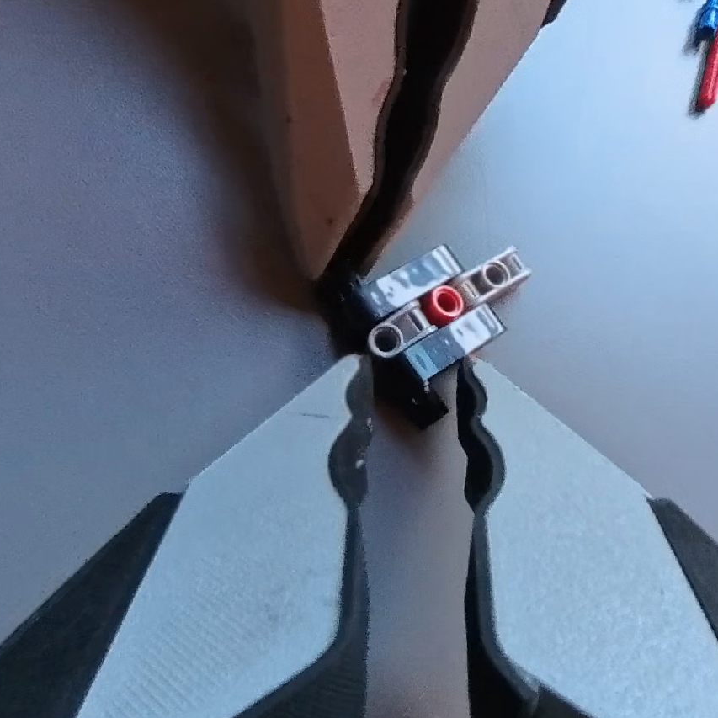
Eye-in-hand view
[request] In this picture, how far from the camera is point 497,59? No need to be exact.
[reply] 14 cm.
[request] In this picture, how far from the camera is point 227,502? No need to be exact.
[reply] 9 cm.
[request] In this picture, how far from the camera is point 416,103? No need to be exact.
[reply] 14 cm.
